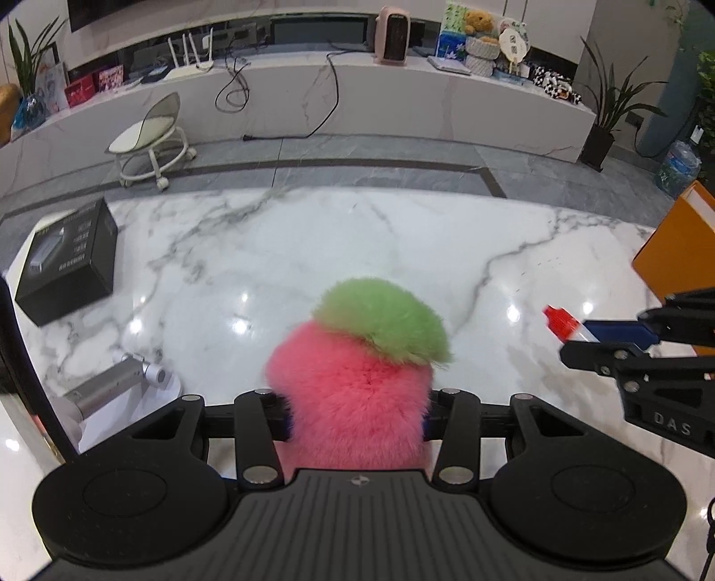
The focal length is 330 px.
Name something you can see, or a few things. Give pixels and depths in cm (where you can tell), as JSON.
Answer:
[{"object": "marble table", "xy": [312, 250], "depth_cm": 28.4}, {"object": "white stool", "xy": [149, 143], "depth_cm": 86.1}, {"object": "black box", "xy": [67, 264]}, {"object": "orange container", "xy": [674, 250]}]

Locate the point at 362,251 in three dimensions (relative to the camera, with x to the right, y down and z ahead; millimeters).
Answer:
(2, -42, 287)

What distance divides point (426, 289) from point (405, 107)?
1157mm

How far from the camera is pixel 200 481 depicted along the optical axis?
5.5 centimetres

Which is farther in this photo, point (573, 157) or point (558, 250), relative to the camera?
point (573, 157)

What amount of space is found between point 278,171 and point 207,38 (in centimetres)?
74.0

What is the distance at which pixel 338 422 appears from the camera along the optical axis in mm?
96

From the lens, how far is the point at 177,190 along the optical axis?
0.982 meters

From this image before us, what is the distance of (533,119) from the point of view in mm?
1172

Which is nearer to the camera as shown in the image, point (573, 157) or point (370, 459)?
point (370, 459)

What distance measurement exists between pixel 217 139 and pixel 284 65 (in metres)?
0.414

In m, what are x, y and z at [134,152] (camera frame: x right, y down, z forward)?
(-0.743, -0.486, 0.832)

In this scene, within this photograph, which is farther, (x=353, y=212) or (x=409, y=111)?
(x=409, y=111)

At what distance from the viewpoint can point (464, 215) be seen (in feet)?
1.079

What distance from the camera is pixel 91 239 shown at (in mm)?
220

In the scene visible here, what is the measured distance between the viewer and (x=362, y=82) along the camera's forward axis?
3.433ft

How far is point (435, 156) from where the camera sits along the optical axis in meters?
1.185

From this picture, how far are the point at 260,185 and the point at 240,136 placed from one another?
37.9cm
